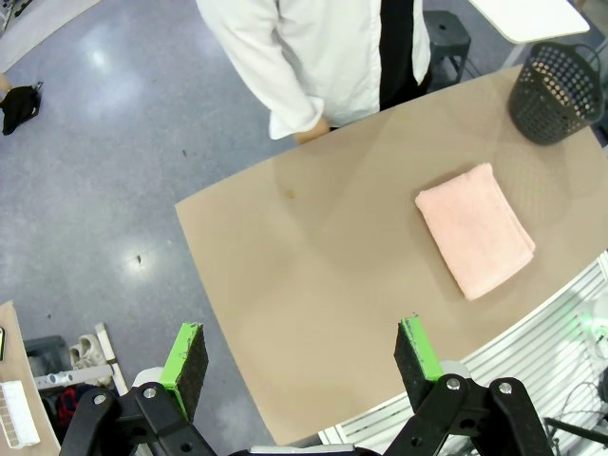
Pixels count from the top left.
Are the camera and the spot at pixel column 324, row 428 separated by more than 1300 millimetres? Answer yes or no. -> No.
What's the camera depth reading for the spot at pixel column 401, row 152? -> 776 millimetres.
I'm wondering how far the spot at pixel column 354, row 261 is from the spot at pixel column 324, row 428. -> 367 millimetres.
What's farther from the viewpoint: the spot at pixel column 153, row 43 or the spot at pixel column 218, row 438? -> The spot at pixel column 153, row 43.
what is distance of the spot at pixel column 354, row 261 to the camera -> 725 millimetres.
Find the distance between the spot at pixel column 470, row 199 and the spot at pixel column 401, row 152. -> 200 millimetres.
